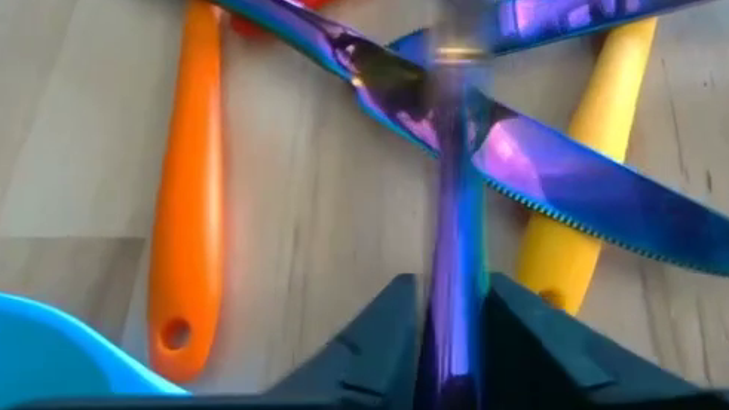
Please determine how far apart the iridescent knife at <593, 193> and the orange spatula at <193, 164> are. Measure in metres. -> Around 0.100 m
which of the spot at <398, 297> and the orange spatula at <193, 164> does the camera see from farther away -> The orange spatula at <193, 164>
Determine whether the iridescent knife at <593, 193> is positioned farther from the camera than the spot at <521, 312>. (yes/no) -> Yes
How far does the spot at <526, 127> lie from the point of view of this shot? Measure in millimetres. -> Around 114 mm
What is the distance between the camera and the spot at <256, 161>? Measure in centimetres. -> Around 13.5 cm
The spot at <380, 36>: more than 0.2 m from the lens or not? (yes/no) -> No
